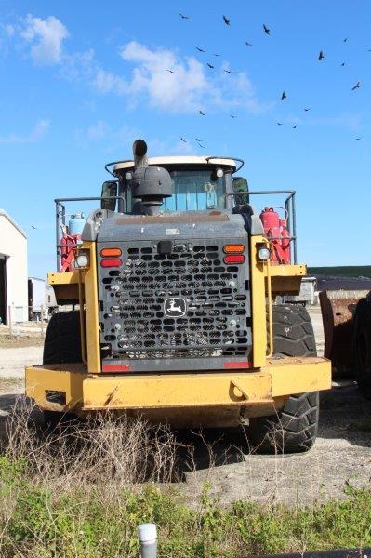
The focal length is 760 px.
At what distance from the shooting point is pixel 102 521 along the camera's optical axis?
4.36 metres

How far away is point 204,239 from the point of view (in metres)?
5.70

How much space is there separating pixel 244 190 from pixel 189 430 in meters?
2.59

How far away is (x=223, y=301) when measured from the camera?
18.7ft

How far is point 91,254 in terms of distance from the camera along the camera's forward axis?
19.0ft

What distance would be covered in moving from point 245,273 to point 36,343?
757 inches

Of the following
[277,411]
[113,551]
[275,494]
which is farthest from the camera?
[277,411]

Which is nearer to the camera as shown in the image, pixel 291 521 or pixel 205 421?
pixel 291 521

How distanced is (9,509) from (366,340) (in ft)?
16.6

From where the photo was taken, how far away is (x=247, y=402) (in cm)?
545

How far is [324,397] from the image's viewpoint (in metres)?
10.3

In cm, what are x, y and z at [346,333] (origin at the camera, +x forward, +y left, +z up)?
(929, -196, -66)

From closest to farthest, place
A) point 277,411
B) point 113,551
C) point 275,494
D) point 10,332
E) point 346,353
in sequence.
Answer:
1. point 113,551
2. point 275,494
3. point 277,411
4. point 346,353
5. point 10,332

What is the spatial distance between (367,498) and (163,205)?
3.83 m

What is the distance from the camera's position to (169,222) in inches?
232

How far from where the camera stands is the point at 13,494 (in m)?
4.79

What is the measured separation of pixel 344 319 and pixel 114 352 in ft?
14.3

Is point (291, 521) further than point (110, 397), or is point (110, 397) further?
point (110, 397)

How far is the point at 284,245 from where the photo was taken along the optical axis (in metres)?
7.43

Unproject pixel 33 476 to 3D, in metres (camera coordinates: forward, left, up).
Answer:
(5.21, 1.03, -1.35)

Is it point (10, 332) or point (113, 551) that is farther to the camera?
point (10, 332)

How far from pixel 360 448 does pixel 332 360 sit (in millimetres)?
2489

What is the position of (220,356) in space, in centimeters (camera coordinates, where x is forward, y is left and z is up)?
(574, -27, -58)
